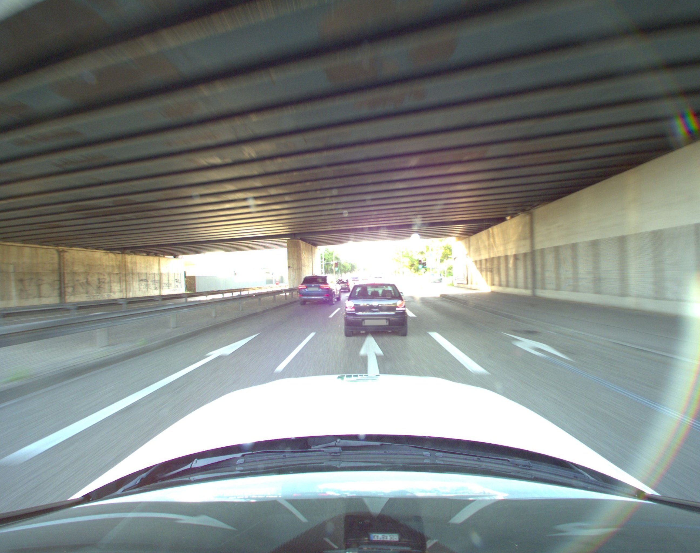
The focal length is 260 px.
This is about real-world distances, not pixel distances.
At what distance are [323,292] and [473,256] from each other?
14736 mm

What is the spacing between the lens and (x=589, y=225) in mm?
10039

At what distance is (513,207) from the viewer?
14931mm

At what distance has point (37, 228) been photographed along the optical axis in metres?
15.7

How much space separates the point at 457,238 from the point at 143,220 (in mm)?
26212

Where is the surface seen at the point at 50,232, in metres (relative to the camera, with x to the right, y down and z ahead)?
(-19.79, -2.72, 17.05)

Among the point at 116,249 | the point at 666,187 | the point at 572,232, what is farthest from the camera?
the point at 116,249

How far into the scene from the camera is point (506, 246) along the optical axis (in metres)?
16.6

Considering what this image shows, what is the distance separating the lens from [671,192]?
7180mm

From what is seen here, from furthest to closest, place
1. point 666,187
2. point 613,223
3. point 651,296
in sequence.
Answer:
point 613,223 → point 651,296 → point 666,187

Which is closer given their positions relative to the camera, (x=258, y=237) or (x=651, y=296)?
(x=651, y=296)

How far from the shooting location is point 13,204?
11105mm

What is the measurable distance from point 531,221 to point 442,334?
10.6 meters

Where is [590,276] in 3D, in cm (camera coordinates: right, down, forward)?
(906, 6, 1007)

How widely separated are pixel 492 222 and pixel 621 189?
35.7 ft

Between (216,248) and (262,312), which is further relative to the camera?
(216,248)

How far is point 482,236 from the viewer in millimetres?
20381

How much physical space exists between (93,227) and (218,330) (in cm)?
1501

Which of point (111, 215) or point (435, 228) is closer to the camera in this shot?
point (111, 215)

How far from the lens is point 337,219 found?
16615 mm

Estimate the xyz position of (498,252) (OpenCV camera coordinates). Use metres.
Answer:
(9.72, -1.46, 17.67)

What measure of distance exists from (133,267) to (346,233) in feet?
79.2

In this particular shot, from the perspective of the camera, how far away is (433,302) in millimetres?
15195
